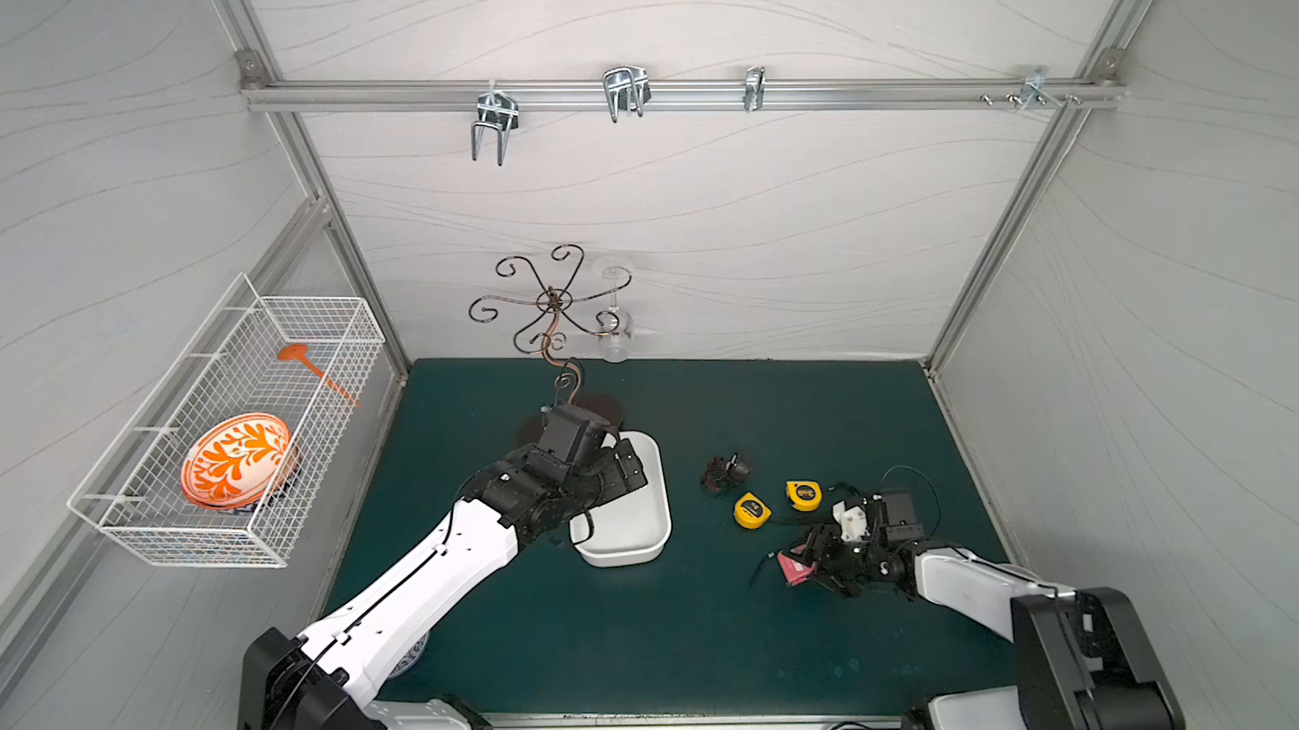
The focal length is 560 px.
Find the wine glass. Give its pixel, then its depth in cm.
(617, 337), 98.1 cm
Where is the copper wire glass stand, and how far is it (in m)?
(557, 304), 0.883 m
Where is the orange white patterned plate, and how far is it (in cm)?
(228, 457), 64.5 cm
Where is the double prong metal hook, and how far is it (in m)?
(497, 108), 0.795 m
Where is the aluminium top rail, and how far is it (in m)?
(471, 94), 0.795 m
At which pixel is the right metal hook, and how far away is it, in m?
(1036, 75), 0.780 m
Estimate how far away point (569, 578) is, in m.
0.906
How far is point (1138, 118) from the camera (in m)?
0.781
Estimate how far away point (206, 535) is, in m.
0.552
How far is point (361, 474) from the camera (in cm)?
110.0
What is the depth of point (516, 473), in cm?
56.5
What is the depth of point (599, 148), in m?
0.911
